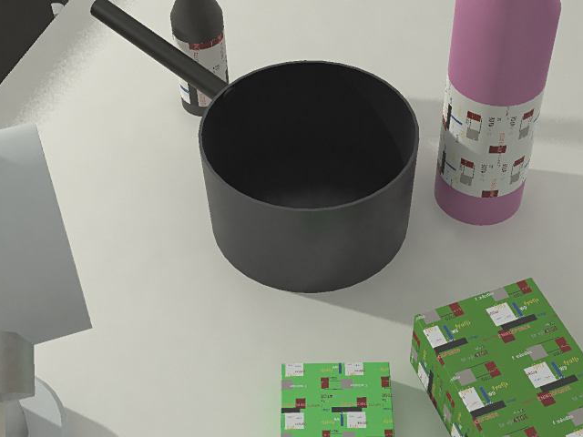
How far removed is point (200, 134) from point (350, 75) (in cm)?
16.6

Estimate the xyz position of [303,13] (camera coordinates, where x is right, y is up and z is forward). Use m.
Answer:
(0.015, 0.248, 1.228)

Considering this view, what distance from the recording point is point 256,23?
1.22 m

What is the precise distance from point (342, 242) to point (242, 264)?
0.11 m

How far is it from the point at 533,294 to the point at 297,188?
0.922 ft

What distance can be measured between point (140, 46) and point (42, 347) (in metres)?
0.30

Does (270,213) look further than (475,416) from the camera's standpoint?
Yes

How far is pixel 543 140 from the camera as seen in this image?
3.509 ft

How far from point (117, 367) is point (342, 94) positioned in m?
0.34

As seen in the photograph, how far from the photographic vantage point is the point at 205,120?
36.86 inches

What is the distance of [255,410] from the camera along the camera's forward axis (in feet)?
2.81

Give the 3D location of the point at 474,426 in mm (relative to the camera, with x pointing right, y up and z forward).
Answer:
(140, -159, 773)

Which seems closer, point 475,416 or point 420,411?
point 475,416

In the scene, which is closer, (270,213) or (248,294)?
(270,213)

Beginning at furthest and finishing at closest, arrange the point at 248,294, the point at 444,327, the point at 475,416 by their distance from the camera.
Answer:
1. the point at 248,294
2. the point at 444,327
3. the point at 475,416

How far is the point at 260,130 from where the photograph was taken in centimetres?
103.0

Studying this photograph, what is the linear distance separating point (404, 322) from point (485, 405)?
15.4 cm

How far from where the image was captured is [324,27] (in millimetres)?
1208

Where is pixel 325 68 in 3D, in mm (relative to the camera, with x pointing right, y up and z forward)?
(33, 146, 989)

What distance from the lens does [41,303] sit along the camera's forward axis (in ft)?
1.56

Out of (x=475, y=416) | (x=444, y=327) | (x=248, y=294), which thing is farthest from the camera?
(x=248, y=294)

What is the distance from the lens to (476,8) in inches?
32.50

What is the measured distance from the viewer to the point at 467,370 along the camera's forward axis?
0.80 meters
